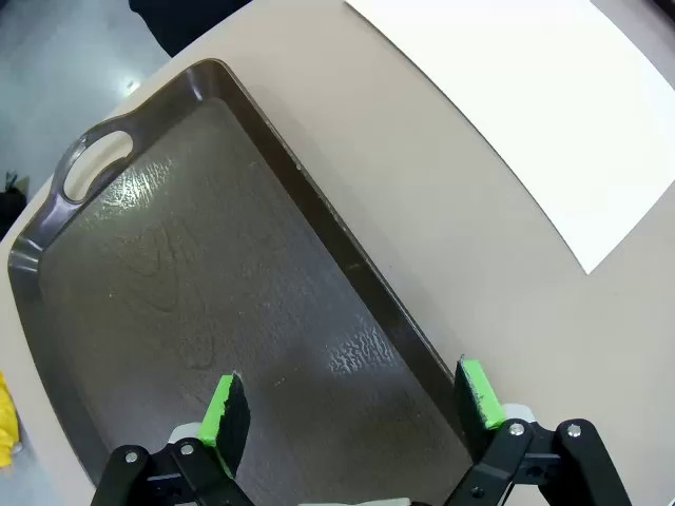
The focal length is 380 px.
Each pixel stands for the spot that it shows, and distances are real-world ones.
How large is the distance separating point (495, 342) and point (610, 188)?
14.5 cm

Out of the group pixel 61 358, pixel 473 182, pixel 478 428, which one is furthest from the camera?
pixel 61 358

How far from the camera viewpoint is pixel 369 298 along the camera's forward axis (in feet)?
0.74

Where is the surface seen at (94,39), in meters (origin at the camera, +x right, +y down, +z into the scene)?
(-1.310, -1.181, 1.524)

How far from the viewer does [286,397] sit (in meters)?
0.23

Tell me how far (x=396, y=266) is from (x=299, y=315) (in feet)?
0.23

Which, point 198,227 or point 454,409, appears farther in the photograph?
point 198,227

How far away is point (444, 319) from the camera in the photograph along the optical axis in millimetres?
232

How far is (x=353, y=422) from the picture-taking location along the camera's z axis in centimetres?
22.6

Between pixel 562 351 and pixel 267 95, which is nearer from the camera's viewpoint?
pixel 562 351

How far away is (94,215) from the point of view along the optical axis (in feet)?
0.91

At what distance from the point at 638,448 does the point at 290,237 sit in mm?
307

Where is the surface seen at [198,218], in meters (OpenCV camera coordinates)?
(-0.098, -0.028, 0.261)

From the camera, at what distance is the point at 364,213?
24.9 centimetres

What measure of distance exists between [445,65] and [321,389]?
0.25 m

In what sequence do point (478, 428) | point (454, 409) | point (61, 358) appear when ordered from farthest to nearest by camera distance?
point (61, 358)
point (454, 409)
point (478, 428)

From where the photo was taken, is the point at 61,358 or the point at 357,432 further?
the point at 61,358

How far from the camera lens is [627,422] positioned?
19.9 centimetres

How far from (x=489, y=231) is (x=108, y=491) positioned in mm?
241

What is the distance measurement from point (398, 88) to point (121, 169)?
23.2 centimetres

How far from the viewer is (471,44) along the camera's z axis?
0.26 metres

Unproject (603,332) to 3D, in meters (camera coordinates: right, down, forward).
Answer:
(0.184, 0.052, 0.213)

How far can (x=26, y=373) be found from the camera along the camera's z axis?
0.28 meters
